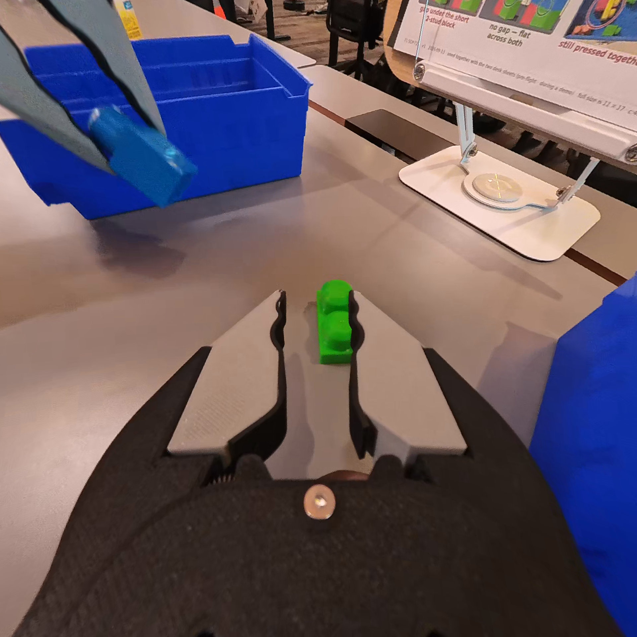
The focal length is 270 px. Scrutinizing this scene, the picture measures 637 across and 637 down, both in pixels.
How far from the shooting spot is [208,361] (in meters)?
0.087

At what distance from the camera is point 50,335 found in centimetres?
22.4

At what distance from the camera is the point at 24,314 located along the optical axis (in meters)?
0.234

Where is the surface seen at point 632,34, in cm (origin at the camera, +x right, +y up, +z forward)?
(20.5, 18.6, 17.5)

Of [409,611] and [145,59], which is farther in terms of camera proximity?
[145,59]

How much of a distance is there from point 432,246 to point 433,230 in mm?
29

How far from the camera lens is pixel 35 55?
31.8cm

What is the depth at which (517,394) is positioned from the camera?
0.691 feet

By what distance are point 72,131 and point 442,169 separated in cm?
41.3

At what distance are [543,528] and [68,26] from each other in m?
0.276

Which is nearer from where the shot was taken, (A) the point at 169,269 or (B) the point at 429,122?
(A) the point at 169,269

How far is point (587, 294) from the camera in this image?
271 mm

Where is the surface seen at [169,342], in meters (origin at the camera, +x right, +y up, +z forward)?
(-0.125, -0.020, 0.225)

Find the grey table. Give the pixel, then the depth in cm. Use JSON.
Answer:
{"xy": [241, 262], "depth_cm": 27.9}

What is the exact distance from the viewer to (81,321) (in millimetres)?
232

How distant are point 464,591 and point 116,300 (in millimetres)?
298

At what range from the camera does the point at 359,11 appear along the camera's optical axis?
2.042 metres

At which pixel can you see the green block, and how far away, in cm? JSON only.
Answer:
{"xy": [334, 327], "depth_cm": 19.3}

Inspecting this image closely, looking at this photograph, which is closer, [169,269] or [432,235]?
[169,269]

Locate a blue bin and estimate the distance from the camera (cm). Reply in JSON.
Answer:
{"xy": [213, 113], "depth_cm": 26.7}
